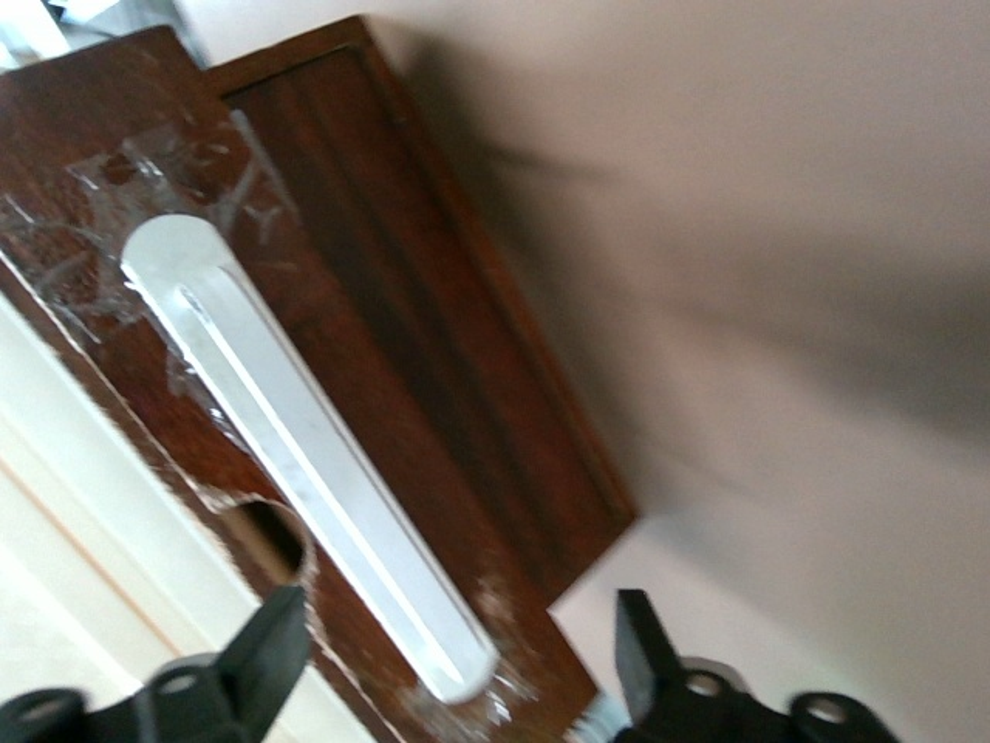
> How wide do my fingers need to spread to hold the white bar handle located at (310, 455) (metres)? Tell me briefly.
The real-world width of the white bar handle located at (310, 455) is close to 0.031m.
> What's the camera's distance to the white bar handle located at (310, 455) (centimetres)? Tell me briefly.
The camera sees the white bar handle located at (310, 455) at a depth of 21.0cm.
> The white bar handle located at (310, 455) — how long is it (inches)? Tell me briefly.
The longest visible dimension of the white bar handle located at (310, 455) is 8.7in.
